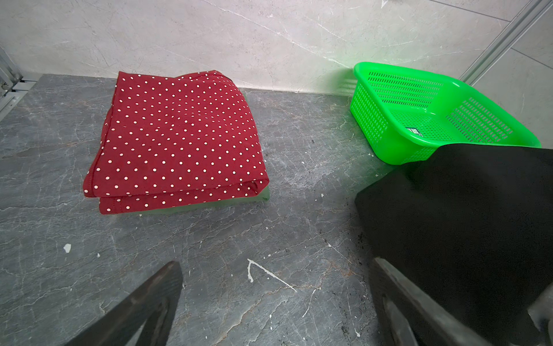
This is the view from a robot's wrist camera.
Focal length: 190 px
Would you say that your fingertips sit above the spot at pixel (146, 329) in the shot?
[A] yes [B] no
A
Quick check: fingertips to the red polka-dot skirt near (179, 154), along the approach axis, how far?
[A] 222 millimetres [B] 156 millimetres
B
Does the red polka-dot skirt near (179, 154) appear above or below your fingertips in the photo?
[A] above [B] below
A
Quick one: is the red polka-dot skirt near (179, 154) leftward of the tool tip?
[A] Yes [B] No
A
